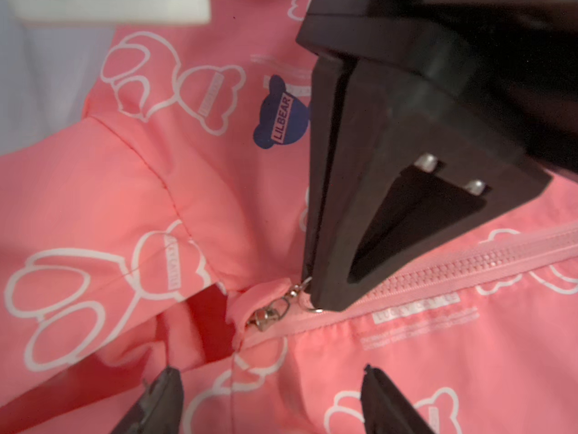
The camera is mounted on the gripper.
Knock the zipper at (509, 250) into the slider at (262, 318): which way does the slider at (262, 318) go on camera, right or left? left
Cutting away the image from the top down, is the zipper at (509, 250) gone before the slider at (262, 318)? yes
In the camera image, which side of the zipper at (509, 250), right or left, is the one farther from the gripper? right
